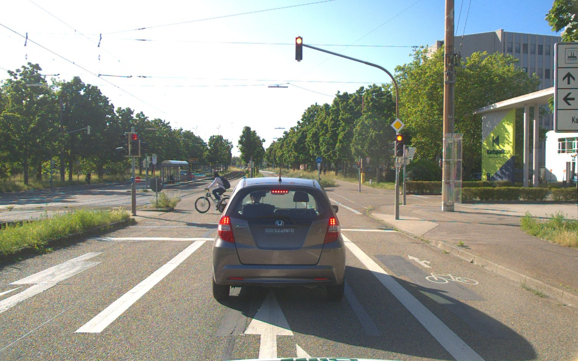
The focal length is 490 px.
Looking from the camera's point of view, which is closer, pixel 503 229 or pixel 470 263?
pixel 470 263

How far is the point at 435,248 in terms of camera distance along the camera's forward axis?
1132 cm

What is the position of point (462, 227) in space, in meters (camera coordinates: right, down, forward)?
(5.29, 1.49, 15.24)

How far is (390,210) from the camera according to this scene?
23631 mm

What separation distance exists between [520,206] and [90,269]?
2507 cm

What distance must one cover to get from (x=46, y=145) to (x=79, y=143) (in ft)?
35.2

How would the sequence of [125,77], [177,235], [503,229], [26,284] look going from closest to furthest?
[26,284], [177,235], [503,229], [125,77]

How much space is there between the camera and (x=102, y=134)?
75.7m

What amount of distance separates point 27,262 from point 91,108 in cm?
6201

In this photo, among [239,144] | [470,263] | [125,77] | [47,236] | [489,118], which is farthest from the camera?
[239,144]

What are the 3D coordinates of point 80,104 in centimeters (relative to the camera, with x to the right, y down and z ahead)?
(-2851, -936, 6504)

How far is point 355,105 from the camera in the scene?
219ft

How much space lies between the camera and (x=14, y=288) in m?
6.54

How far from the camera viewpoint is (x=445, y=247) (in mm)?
11372

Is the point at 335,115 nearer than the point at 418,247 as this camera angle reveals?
No

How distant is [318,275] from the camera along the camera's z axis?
18.7 feet

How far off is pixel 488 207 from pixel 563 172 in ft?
203

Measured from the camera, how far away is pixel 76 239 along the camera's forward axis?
11.5 meters

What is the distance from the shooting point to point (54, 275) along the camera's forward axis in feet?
24.5

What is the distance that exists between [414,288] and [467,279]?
4.64 feet

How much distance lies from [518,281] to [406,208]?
1652 cm

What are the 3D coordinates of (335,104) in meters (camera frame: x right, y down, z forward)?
(6.75, -11.21, 77.99)

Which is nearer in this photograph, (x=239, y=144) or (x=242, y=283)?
(x=242, y=283)
